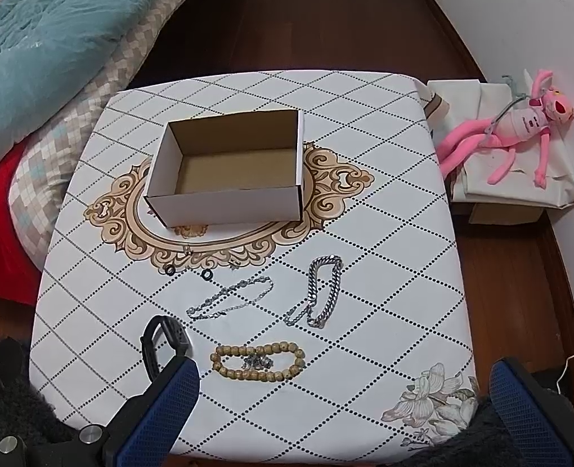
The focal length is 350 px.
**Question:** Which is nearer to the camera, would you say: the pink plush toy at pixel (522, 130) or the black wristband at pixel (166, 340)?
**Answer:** The black wristband

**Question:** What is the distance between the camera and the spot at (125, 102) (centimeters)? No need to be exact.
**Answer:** Approx. 55 centimeters

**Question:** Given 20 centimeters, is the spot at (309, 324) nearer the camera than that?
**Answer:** No

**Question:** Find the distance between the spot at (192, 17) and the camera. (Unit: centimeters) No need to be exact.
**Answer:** Approx. 152 centimeters

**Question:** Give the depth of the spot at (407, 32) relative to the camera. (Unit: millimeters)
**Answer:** Approx. 1331 millimeters

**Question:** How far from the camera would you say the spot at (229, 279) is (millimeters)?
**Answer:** Approx. 382 millimeters

